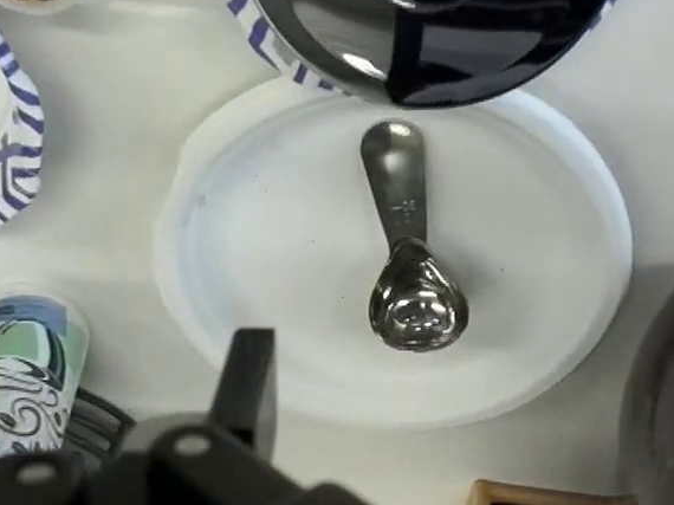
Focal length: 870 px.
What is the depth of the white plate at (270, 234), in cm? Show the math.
Physical size ≈ 22.0 cm
Edge pixels: (157, 246), (629, 267)
Apparent size = √((629 − 157)² + (267 − 246)²) = 472 px
Distance = focal length × physical size / apparent size = 870 × 22.0 / 472 = 40.6 cm
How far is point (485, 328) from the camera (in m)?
0.450
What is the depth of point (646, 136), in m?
0.376
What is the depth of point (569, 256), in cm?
41.3
